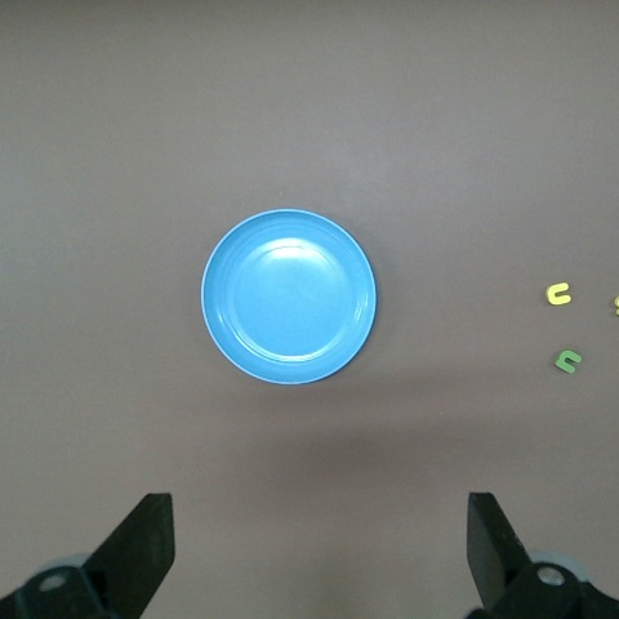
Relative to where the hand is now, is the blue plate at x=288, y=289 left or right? Left.
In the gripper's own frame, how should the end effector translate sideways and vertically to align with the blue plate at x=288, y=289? Left by 6.6 cm / up by 5.5 cm.
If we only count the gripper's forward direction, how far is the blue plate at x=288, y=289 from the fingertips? 42.1 cm.
